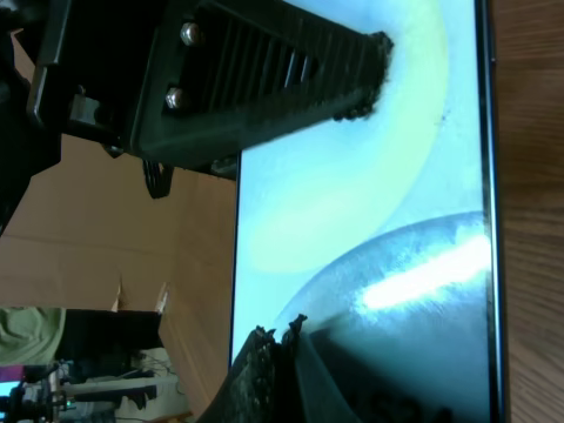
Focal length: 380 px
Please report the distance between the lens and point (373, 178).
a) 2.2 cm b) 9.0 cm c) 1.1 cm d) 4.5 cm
b
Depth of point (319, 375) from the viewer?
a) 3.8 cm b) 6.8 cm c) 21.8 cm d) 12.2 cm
b
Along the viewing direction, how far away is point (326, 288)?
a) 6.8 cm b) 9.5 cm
b
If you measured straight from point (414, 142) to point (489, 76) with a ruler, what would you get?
1.9 cm
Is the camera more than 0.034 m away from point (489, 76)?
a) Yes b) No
a
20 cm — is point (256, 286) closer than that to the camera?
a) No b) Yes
b
